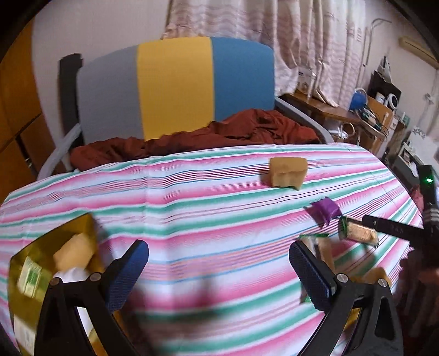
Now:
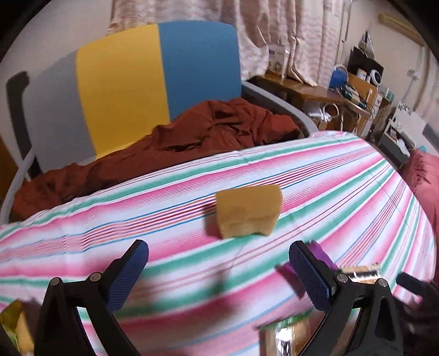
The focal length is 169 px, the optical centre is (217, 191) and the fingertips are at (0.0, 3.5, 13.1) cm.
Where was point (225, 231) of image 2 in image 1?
[275, 179]
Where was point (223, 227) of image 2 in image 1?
[275, 175]
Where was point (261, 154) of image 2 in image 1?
[293, 148]
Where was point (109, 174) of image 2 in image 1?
[188, 142]
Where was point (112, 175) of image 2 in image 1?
[190, 144]
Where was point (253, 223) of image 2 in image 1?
[290, 177]
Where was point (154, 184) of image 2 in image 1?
[224, 153]
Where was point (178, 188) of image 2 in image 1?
[240, 158]
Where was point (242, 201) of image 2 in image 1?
[286, 162]
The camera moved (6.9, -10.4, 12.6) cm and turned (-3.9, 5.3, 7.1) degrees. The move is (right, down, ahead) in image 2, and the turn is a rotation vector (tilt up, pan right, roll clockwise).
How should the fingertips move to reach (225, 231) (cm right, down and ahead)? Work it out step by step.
In image 1: (275, 179)
Lens distortion: small
With the camera's turn undone = (275, 179) rotated by (3.9, -5.3, -7.1) degrees = (256, 162)
Parallax in y = 162 - 231 = -69 px
Pixels from centre = 162 - 191 = -29 px
Depth = (focal length * move down - pixels from centre * move ahead) / parallax = (169 * (-10.4) - (-29) * 12.6) / (-69) = (-1757.6 - (-365.4)) / (-69) = -1392.2 / (-69) = 20.2 cm
Right of the camera: about 1.0 cm
Down from the camera: about 5.0 cm
From the fingertips = (right, down, depth) - fingertips = (1.0, 5.0, 20.2) - (0.0, 3.5, 13.1) = (1.0, 1.5, 7.1) cm
Between the fingers? no
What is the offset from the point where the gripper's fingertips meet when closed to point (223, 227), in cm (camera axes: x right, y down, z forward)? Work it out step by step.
In image 1: (275, 175)
Lens distortion: small
With the camera's turn undone = (275, 175) rotated by (3.9, -5.3, -7.1) degrees = (255, 158)
Parallax in y = 158 - 227 = -69 px
Pixels from centre = 158 - 191 = -33 px
Depth = (focal length * move down - pixels from centre * move ahead) / parallax = (169 * (-10.4) - (-33) * 12.6) / (-69) = (-1757.6 - (-415.8)) / (-69) = -1341.8 / (-69) = 19.4 cm
Right of the camera = (x - centre x) * depth / focal length = (223 - 217) * 19.4 / 169 = 0.7 cm
Down from the camera = (y - centre y) * depth / focal length = (227 - 191) * 19.4 / 169 = 4.1 cm
From the fingertips = (right, down, depth) - fingertips = (0.7, 4.1, 19.4) - (0.0, 3.5, 13.1) = (0.7, 0.6, 6.3) cm
Between the fingers? no
